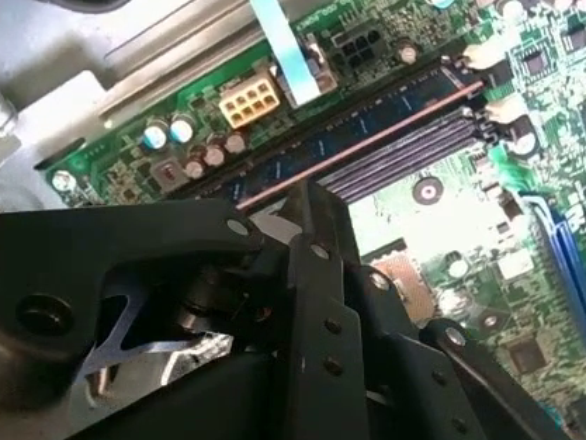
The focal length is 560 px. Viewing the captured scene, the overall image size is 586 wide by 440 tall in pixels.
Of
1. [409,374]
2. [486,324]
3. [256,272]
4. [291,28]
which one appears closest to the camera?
[409,374]

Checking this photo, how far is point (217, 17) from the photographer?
0.194 m

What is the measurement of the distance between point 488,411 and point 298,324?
0.042 metres

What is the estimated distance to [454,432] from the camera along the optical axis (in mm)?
78

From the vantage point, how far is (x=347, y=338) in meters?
0.090

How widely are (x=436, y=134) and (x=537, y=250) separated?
0.075 metres

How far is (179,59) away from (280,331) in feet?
0.442

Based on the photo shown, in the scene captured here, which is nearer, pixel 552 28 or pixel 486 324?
pixel 552 28

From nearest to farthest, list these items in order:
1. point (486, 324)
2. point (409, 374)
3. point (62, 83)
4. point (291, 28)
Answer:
point (409, 374)
point (291, 28)
point (62, 83)
point (486, 324)

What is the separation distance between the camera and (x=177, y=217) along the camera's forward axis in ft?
0.352

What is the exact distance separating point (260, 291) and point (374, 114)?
89 millimetres

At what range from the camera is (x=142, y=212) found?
0.337 ft

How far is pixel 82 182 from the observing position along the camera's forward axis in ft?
0.690

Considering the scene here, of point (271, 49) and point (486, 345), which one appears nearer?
point (271, 49)

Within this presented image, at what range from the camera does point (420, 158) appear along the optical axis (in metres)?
0.202

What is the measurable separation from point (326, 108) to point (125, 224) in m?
0.115

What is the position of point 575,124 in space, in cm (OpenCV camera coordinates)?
(10.4, -3.5, 20.3)

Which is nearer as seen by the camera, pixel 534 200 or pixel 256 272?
pixel 256 272

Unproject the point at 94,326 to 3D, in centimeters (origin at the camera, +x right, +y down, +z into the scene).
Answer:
(-2.6, 1.4, 7.2)

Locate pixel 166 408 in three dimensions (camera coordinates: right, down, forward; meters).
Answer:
(-0.016, 0.024, 0.071)

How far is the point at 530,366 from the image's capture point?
0.261 meters

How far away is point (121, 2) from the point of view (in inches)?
7.29

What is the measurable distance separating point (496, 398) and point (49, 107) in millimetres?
176
